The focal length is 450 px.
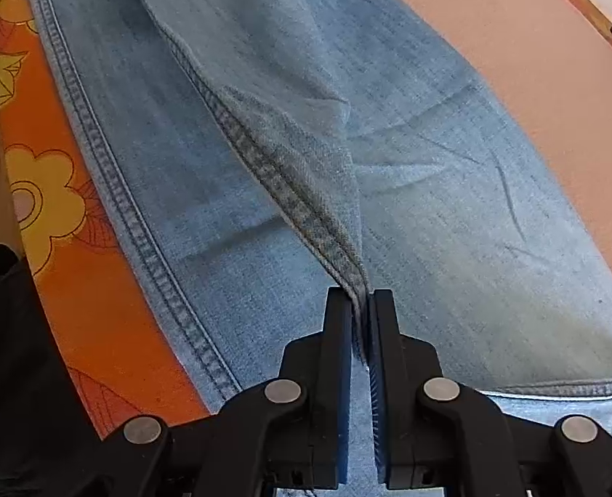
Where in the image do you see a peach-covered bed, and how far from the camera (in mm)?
(597, 37), 383 mm

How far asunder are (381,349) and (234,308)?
3.88 inches

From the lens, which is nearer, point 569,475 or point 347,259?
point 569,475

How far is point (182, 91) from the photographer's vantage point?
8.56 inches

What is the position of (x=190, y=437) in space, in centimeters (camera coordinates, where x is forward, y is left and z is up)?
(7.5, 2.1, -3.5)

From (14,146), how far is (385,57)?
0.218 metres

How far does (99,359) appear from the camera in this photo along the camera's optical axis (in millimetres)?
164

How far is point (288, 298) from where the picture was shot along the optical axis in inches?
7.46

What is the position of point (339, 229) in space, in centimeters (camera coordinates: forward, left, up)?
(13.2, -1.0, 0.5)

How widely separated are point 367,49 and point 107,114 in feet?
0.515

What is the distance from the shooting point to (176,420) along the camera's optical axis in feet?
0.528

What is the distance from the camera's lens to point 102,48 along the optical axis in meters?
0.216

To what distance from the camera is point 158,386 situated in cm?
16.5

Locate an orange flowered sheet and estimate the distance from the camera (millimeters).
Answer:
[37,181], 184 millimeters

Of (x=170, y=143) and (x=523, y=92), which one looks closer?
(x=170, y=143)

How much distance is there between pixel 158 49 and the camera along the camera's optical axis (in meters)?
0.224

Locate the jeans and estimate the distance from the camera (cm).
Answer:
(408,137), 23.5 cm

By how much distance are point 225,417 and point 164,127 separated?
0.168m

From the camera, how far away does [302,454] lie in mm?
72

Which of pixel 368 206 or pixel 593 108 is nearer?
pixel 368 206
